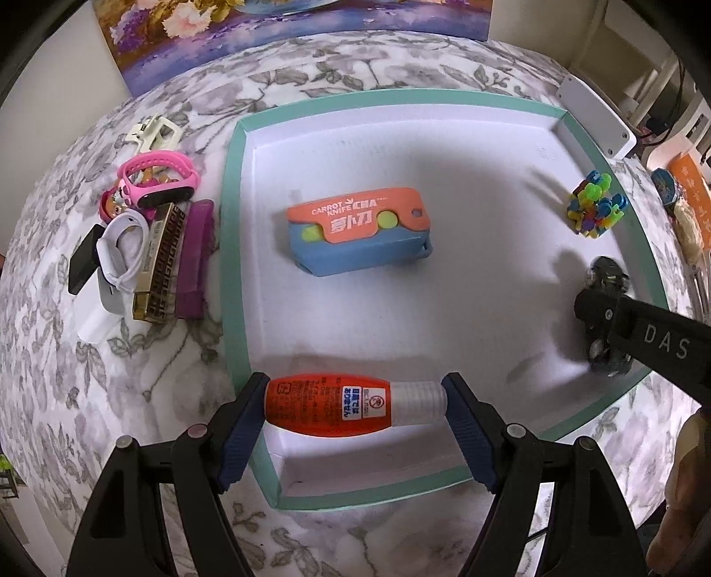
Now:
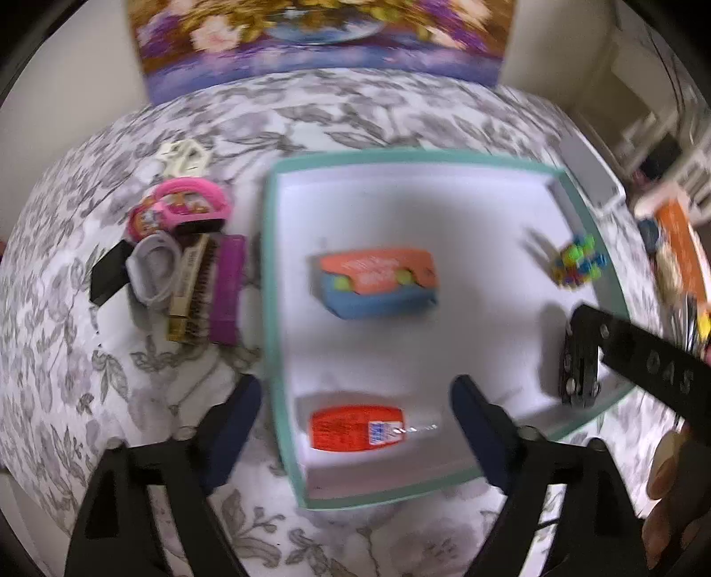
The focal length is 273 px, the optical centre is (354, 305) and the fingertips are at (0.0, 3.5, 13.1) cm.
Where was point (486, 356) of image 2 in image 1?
[494, 314]
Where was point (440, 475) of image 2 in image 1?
[447, 467]
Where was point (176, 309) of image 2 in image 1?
[141, 285]
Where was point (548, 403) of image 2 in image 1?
[573, 372]
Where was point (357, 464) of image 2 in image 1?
[344, 453]
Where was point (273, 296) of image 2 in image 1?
[236, 257]
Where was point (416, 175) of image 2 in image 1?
[400, 119]
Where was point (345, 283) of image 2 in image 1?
[315, 232]
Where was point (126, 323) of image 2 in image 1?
[96, 307]
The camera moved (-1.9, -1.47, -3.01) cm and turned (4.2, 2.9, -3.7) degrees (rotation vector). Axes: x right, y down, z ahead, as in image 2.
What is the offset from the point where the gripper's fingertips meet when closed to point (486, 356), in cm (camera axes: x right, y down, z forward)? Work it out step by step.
Match in image 1: (494, 314)
Lens distortion: too large to triangulate
Depth by eye ≈ 17.1 cm
Right of the camera ≈ 9.2 cm
Down from the camera ≈ 3.6 cm
From the fingertips = (right, down, depth) − fingertips = (9.2, 3.6, 17.1) − (0.0, 3.5, 13.1) = (9.2, 0.1, 4.0) cm
Would closing now pinch that exact spot? no
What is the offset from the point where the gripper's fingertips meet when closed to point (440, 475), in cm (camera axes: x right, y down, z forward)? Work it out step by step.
Match in image 1: (447, 467)
Lens distortion: too large to triangulate
Depth by eye ≈ 13.7 cm
Right of the camera ≈ 5.2 cm
Down from the camera ≈ 10.4 cm
From the fingertips = (right, down, depth) − fingertips = (5.2, 10.4, 13.7) − (0.0, 3.5, 13.1) = (5.2, 6.9, 0.6) cm
Would closing now pinch that exact spot? no
